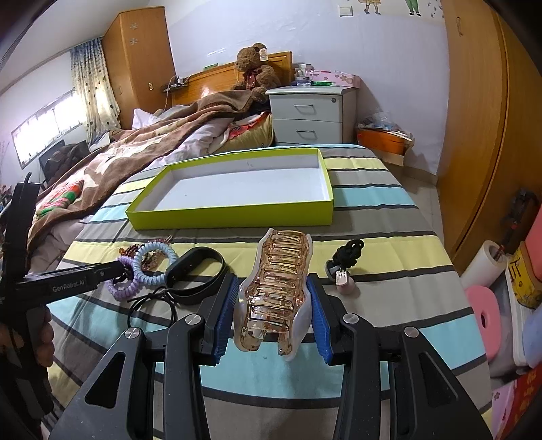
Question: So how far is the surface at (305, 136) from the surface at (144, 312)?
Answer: 1055 millimeters

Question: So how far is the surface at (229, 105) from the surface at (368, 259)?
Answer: 1156 millimeters

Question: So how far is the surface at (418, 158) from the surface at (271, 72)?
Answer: 1100 millimeters

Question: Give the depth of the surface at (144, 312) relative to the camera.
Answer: 164 millimeters

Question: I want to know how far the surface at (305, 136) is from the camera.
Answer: 1006 millimeters

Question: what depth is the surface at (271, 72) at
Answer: 989 millimeters

